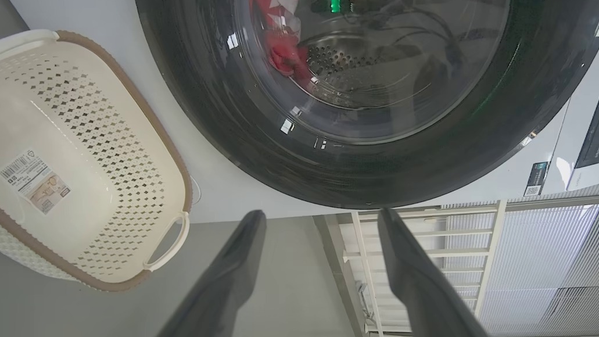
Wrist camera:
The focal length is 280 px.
1. To pick up the warning sticker at x=27, y=174, how wide is it across in centimetres? Answer in a sentence.
The warning sticker at x=27, y=174 has a width of 5.2 cm.
